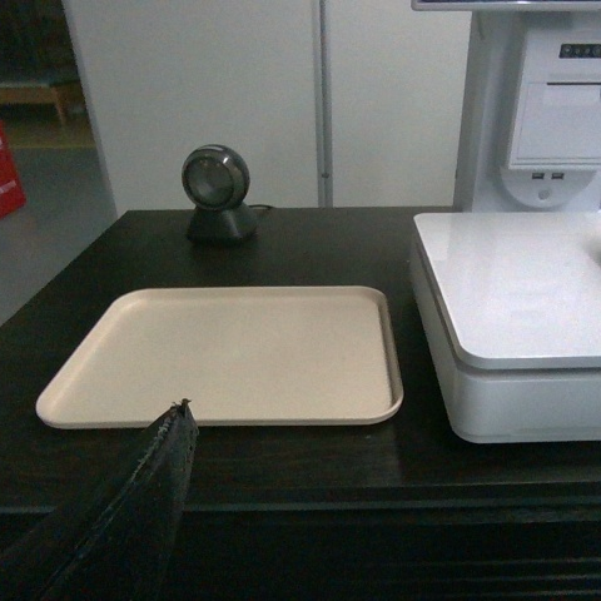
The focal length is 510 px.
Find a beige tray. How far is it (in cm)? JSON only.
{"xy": [257, 356], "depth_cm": 48.1}
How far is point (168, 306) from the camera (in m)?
0.57
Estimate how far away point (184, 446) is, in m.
0.10
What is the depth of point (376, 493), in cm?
35.4
